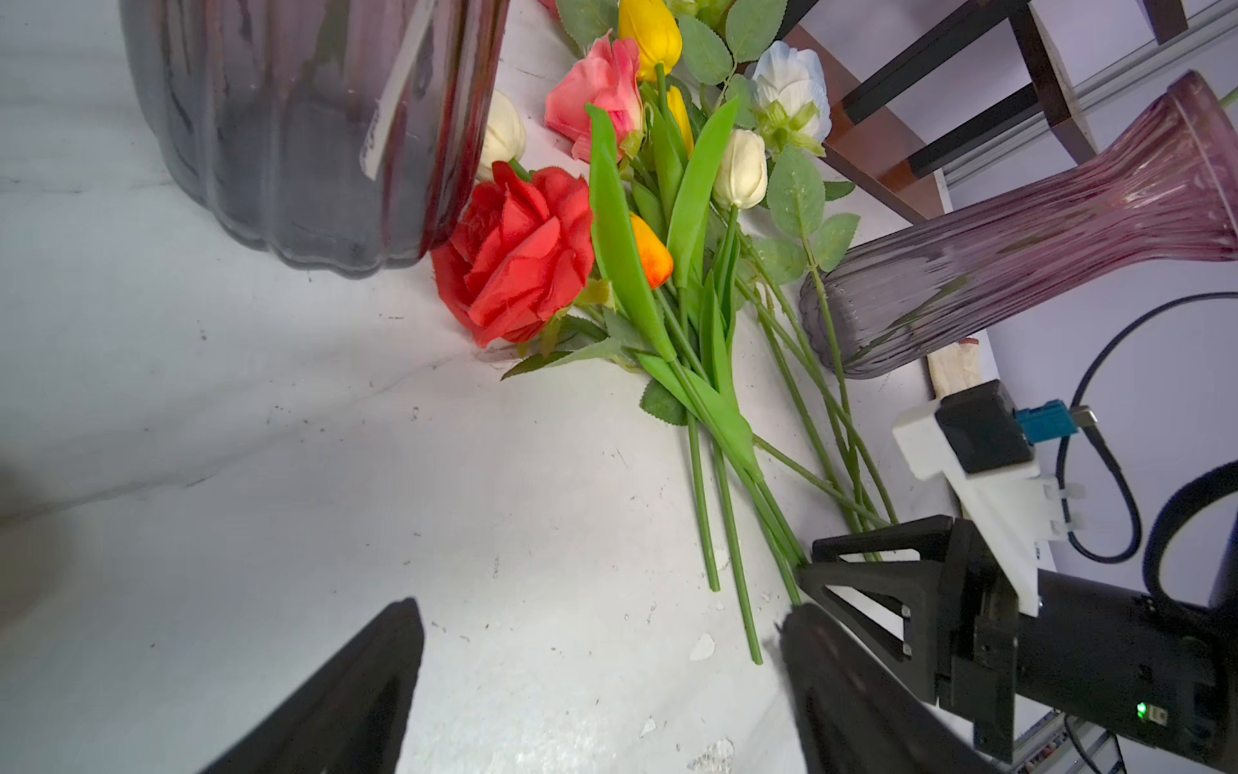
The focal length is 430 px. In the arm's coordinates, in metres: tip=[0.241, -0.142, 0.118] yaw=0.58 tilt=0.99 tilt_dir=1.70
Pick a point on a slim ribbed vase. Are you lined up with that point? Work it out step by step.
Slim ribbed vase: pixel (943, 278)
Going straight down, the gripper lands at: (468, 601)
Gap right in the image ≈ 0.265 m
Gap up in the image ≈ 0.179 m
Image right, in the arm's axes = (cos(yaw), sin(yaw)) = (cos(0.58), sin(0.58)) = (0.836, 0.548)
Image up, in the arm's axes = (-sin(yaw), cos(yaw)) = (-0.548, 0.836)
Move = gap right × image right + gap up × image up = 0.265 × (0.836, 0.548) + 0.179 × (-0.548, 0.836) = (0.123, 0.295) m
Target = tip + move = (0.241, -0.142) + (0.123, 0.295) = (0.364, 0.153) m
Distance to move = √(0.123² + 0.295²) = 0.320 m
Lined up (within 0.02 m)? 0.320 ≥ 0.02, so no
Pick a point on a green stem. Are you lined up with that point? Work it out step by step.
Green stem: pixel (719, 460)
Going straight down, the gripper lands at: (468, 601)
Gap right in the image ≈ 0.140 m
Gap up in the image ≈ 0.067 m
Image right, in the arm's axes = (cos(yaw), sin(yaw)) = (cos(0.58), sin(0.58)) = (0.836, 0.548)
Image up, in the arm's axes = (-sin(yaw), cos(yaw)) = (-0.548, 0.836)
Move = gap right × image right + gap up × image up = 0.140 × (0.836, 0.548) + 0.067 × (-0.548, 0.836) = (0.080, 0.133) m
Target = tip + move = (0.241, -0.142) + (0.080, 0.133) = (0.321, -0.009) m
Distance to move = √(0.080² + 0.133²) = 0.155 m
Lined up (within 0.02 m)? 0.155 ≥ 0.02, so no
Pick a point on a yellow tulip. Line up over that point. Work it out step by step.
Yellow tulip: pixel (655, 256)
Going straight down, the gripper lands at: (468, 601)
Gap right in the image ≈ 0.066 m
Gap up in the image ≈ 0.153 m
Image right, in the arm's axes = (cos(yaw), sin(yaw)) = (cos(0.58), sin(0.58)) = (0.836, 0.548)
Image up, in the arm's axes = (-sin(yaw), cos(yaw)) = (-0.548, 0.836)
Move = gap right × image right + gap up × image up = 0.066 × (0.836, 0.548) + 0.153 × (-0.548, 0.836) = (-0.029, 0.164) m
Target = tip + move = (0.241, -0.142) + (-0.029, 0.164) = (0.212, 0.022) m
Distance to move = √((-0.029)² + 0.164²) = 0.167 m
Lined up to begin with (within 0.02 m)? 0.167 ≥ 0.02, so no
